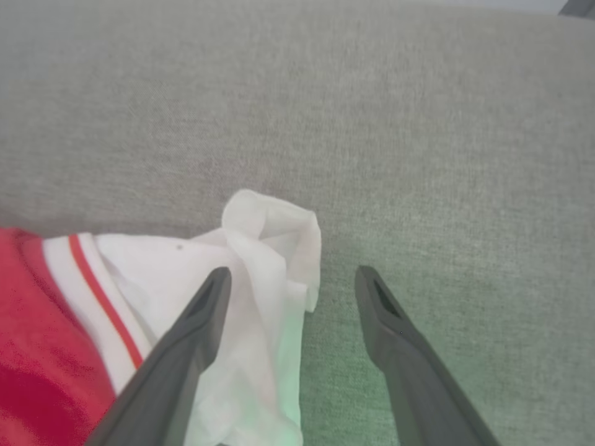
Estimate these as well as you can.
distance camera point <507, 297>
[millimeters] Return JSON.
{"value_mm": 127}
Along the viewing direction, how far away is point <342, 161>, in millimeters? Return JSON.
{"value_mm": 148}
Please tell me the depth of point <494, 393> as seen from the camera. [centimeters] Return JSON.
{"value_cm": 11.8}
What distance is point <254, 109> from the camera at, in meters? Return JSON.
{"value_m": 0.157}
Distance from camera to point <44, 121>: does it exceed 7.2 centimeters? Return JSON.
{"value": true}
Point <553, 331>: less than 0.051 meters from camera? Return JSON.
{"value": false}
